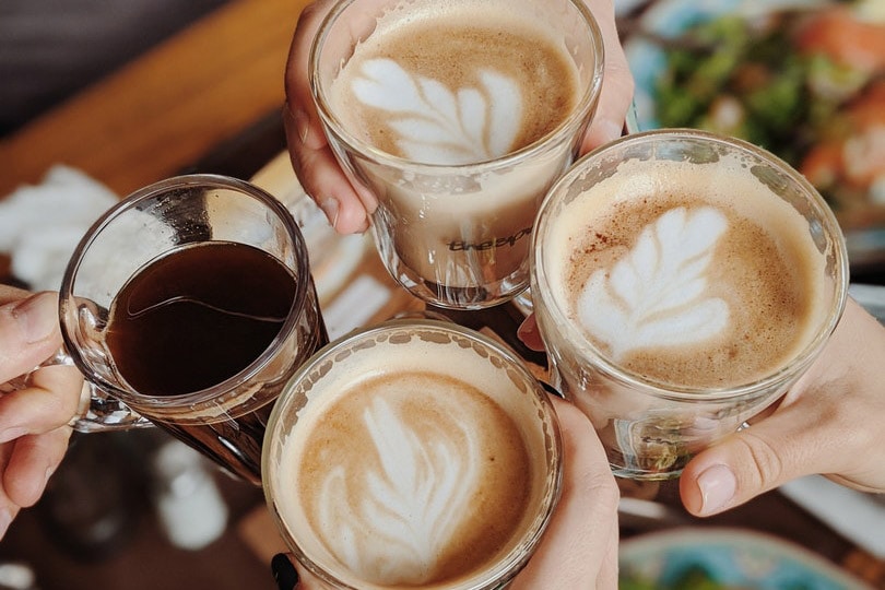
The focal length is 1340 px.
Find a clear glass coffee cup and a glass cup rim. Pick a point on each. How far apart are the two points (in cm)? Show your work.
Clear glass coffee cup: pixel (682, 290), depth ≈ 37.2 cm
Glass cup rim: pixel (663, 386), depth ≈ 34.0 cm
Gap in the image plane ≈ 2.7 cm
Depth gap = 37.2 - 34.0 = 3.2 cm
Distance = sqrt(gap in the image plane^2 + depth gap^2) = sqrt(2.7^2 + 3.2^2) = 4.2 cm
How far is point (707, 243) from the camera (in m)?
0.38
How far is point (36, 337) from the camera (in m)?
0.40
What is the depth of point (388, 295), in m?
0.50
